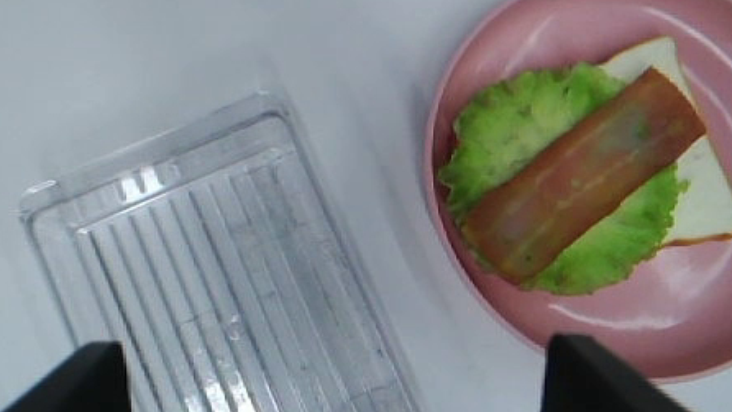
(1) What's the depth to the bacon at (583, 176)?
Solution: roughly 15.6 inches
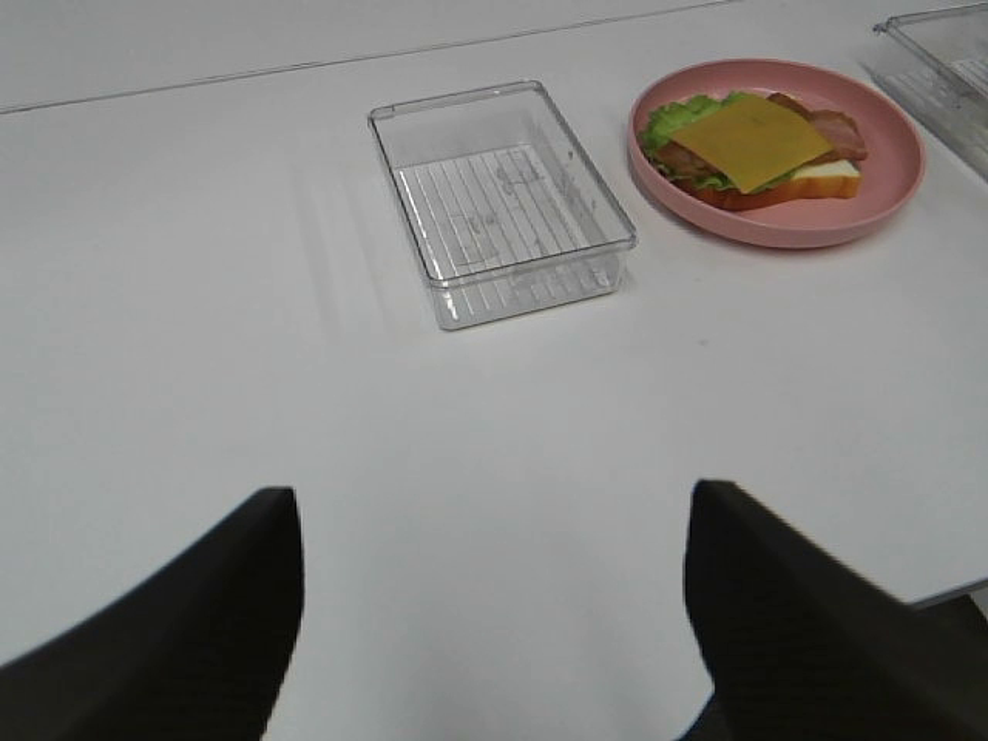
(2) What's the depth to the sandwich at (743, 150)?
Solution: roughly 21.4 inches
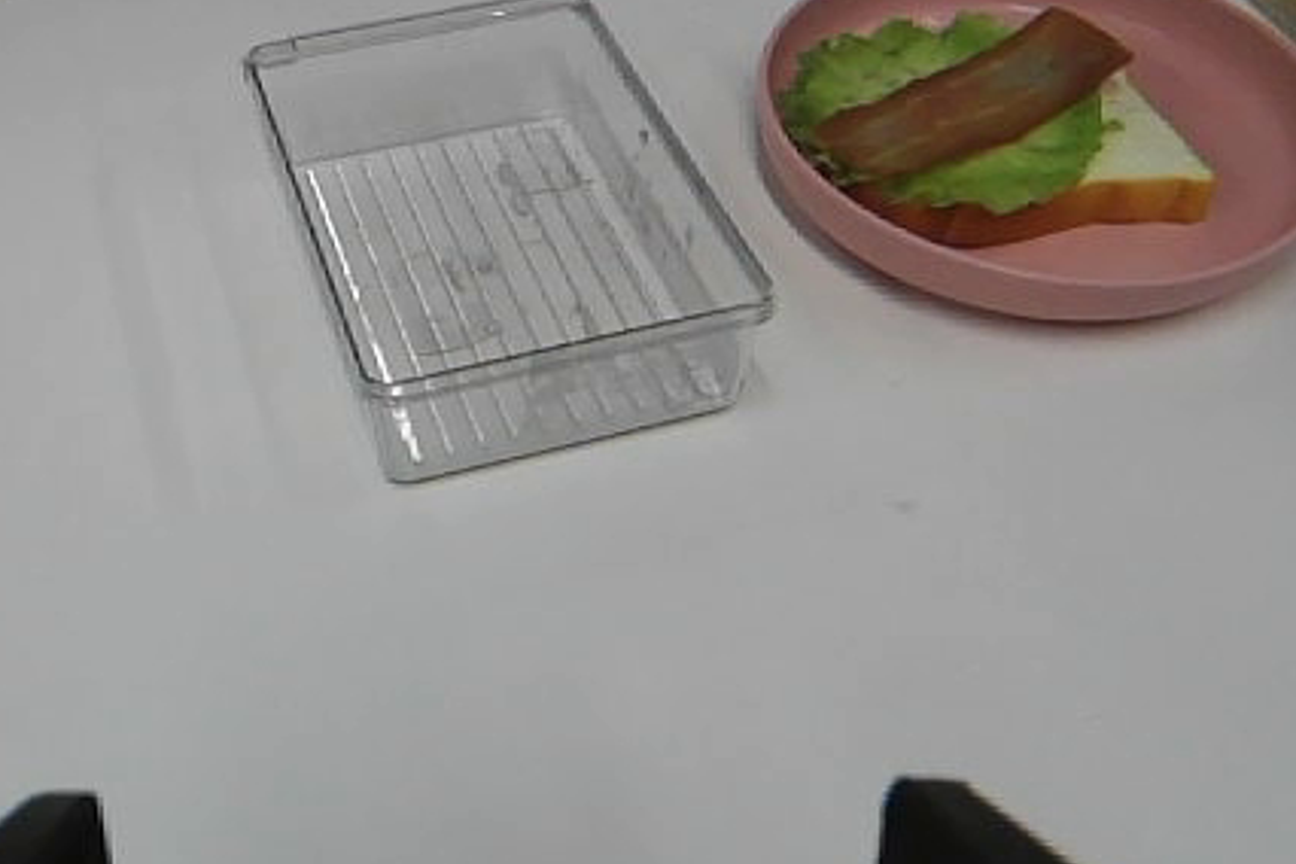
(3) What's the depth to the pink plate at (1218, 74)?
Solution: roughly 23.3 inches
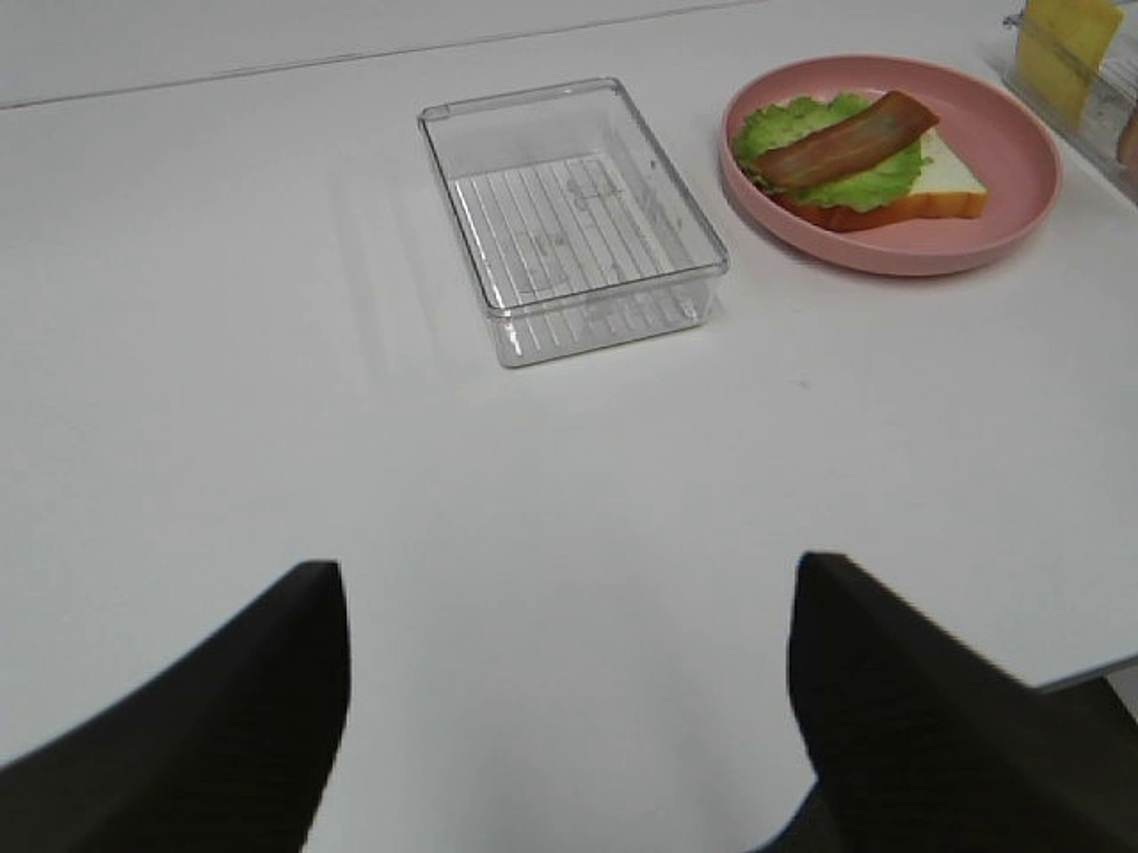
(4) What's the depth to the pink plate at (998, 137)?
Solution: roughly 23.0 inches
